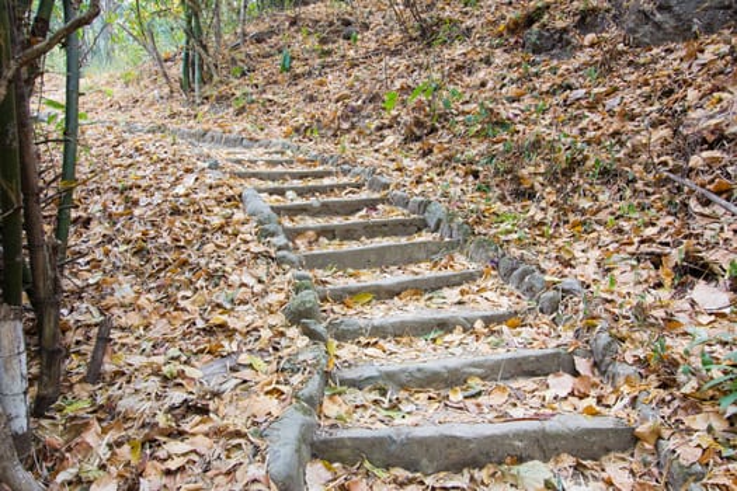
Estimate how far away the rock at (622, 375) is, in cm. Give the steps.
Endpoints: (605, 376), (640, 376)
True span: about 17.6 cm
Span in pixels = 640 - 605 = 35 px
Focal length: about 520 px
Depth = focal length * true span / span in pixels = 520 * 17.6 / 35 = 261.5 cm
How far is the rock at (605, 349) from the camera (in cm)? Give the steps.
Endpoints: (604, 330), (604, 373)
True span: about 22.8 cm
Span in pixels = 373 - 330 = 43 px
Depth = focal length * true span / span in pixels = 520 * 22.8 / 43 = 275.7 cm
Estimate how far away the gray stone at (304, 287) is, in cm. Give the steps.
Endpoints: (292, 287), (313, 283)
True span: about 13.0 cm
Span in pixels = sqrt((313 - 292)^2 + (287 - 283)^2) = 21 px
Depth = focal length * true span / span in pixels = 520 * 13.0 / 21 = 321.9 cm
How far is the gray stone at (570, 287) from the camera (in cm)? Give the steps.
Endpoints: (557, 285), (584, 289)
True span: about 16.9 cm
Span in pixels = sqrt((584 - 557)^2 + (289 - 285)^2) = 27 px
Depth = focal length * true span / span in pixels = 520 * 16.9 / 27 = 325.5 cm
